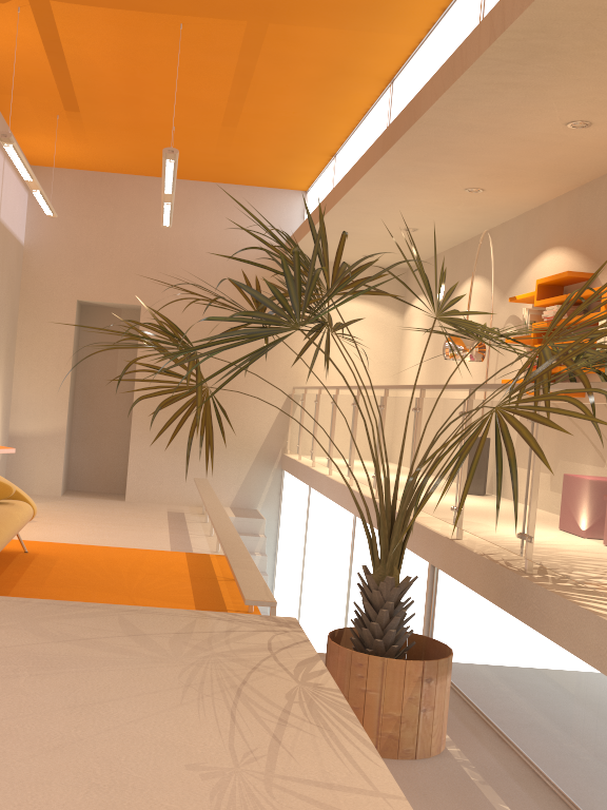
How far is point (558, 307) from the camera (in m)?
7.165
